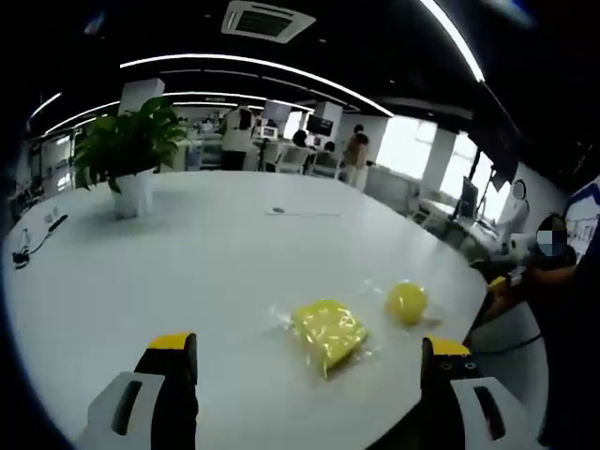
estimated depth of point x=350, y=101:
15 feet
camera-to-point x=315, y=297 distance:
1 foot
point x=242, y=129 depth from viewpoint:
7 feet
